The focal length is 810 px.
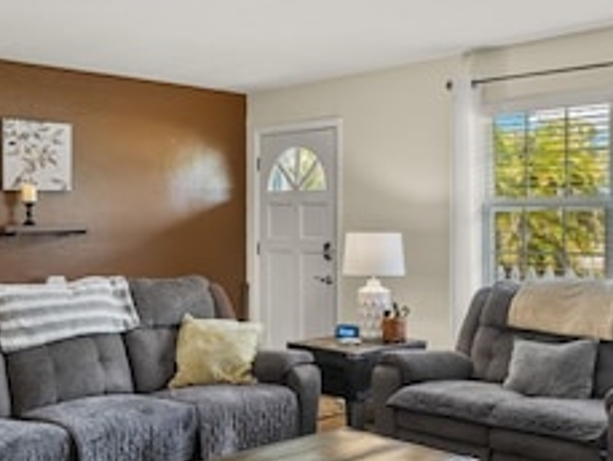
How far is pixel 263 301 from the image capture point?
6747 millimetres

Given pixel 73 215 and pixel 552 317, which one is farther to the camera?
pixel 73 215

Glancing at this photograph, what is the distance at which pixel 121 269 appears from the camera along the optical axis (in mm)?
6191

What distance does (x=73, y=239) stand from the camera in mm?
5935

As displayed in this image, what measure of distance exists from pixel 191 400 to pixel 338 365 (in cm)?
107

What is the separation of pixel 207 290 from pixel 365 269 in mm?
962

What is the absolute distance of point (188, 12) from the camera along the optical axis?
425 cm

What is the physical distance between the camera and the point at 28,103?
5.68 metres

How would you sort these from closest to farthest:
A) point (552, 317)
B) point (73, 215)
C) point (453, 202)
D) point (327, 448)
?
point (327, 448), point (552, 317), point (453, 202), point (73, 215)

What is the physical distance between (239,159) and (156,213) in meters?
0.91

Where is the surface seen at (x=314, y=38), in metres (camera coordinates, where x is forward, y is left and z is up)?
(4.79, -0.06, 1.13)

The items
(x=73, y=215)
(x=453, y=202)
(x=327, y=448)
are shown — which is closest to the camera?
(x=327, y=448)

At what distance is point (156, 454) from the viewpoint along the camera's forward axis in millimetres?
3756

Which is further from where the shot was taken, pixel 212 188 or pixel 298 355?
pixel 212 188

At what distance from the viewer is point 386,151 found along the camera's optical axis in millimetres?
5666

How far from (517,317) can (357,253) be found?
121 centimetres

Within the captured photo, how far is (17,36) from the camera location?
487 cm

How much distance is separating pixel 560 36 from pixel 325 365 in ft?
7.86

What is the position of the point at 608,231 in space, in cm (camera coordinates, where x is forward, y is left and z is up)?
(445, -172, -1)

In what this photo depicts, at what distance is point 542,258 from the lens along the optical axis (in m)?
4.74

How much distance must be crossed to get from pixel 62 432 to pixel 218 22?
2.24 m

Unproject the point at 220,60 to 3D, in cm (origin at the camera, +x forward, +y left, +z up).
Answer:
(548, 55, 113)

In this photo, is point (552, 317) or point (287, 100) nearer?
point (552, 317)
